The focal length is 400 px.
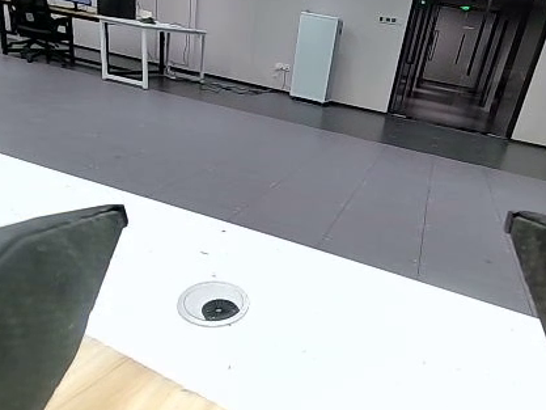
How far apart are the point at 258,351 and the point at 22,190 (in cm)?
35.9

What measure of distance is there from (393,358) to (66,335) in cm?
27.8

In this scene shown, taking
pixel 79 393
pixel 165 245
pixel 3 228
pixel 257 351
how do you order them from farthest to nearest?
pixel 165 245, pixel 257 351, pixel 79 393, pixel 3 228

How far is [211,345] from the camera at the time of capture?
11.98 inches

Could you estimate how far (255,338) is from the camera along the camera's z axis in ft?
1.028

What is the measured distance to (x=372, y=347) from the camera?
1.027 ft

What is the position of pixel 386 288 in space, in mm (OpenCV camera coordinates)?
(113, 83, 386)

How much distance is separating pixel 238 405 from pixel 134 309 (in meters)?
0.122

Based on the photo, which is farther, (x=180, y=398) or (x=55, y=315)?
(x=180, y=398)

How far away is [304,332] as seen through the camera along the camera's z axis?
0.323m

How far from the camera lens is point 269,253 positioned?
42.4 centimetres

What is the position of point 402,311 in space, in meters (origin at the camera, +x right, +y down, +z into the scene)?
(0.119, 0.098, 0.357)

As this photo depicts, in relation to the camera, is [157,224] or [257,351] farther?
[157,224]

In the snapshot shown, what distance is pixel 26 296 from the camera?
6.9 centimetres

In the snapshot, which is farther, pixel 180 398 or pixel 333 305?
pixel 333 305

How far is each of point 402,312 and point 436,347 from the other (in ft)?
0.147

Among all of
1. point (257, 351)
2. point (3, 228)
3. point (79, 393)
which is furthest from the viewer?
point (257, 351)

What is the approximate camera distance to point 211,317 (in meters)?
0.331

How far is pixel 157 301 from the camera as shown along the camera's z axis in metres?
0.342

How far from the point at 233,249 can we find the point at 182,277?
0.218 feet

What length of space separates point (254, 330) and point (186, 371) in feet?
0.197

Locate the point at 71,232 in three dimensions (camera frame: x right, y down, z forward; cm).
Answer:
(-3.8, 0.5, 8.1)

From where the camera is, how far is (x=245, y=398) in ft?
0.869
